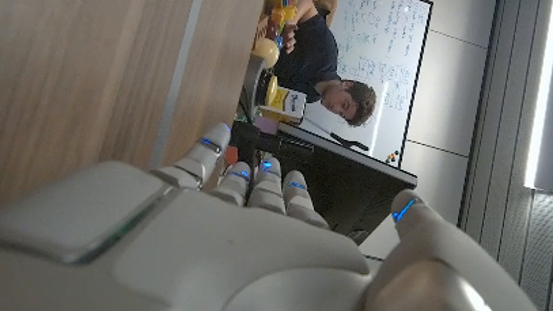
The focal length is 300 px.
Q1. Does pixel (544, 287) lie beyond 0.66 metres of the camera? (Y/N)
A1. Y.

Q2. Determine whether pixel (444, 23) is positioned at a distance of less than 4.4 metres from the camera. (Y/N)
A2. Y.

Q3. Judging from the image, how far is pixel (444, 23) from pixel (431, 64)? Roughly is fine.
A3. 0.3 metres.

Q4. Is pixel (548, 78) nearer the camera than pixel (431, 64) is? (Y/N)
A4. Y.

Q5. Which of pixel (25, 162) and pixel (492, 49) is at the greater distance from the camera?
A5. Pixel (492, 49).

